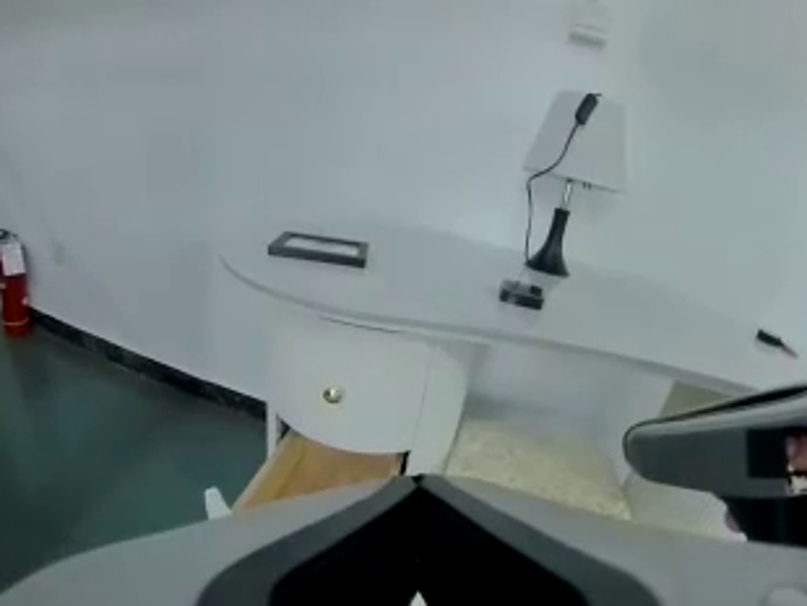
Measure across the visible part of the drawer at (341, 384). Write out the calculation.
True span ~ 25.1 cm
Edges: (270, 370), (423, 402)
Span in the image = sqrt((423 - 270)**2 + (402 - 370)**2) = 156 px
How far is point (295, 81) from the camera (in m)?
0.949
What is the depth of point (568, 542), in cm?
6.9
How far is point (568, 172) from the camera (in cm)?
68.5
